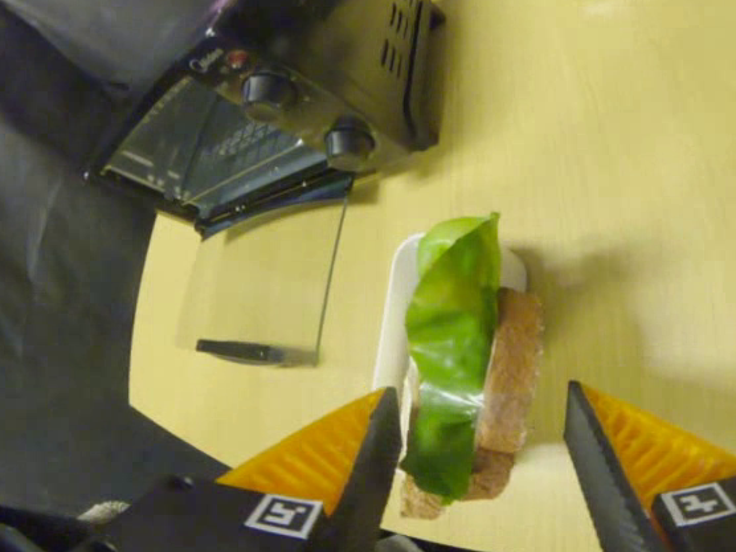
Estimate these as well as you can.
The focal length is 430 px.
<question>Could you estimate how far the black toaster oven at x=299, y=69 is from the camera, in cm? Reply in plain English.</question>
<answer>The camera is separated from the black toaster oven at x=299, y=69 by 23.6 cm.</answer>
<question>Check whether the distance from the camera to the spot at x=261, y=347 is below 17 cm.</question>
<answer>No</answer>
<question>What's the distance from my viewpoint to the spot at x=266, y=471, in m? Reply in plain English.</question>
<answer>The depth of the spot at x=266, y=471 is 0.101 m.</answer>
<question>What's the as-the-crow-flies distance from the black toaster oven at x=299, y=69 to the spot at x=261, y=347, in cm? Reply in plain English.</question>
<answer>The distance of the black toaster oven at x=299, y=69 from the spot at x=261, y=347 is about 24.1 cm.</answer>
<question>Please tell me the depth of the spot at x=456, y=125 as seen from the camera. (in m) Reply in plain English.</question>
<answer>The depth of the spot at x=456, y=125 is 0.330 m.</answer>
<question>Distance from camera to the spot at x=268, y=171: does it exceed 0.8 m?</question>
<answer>No</answer>
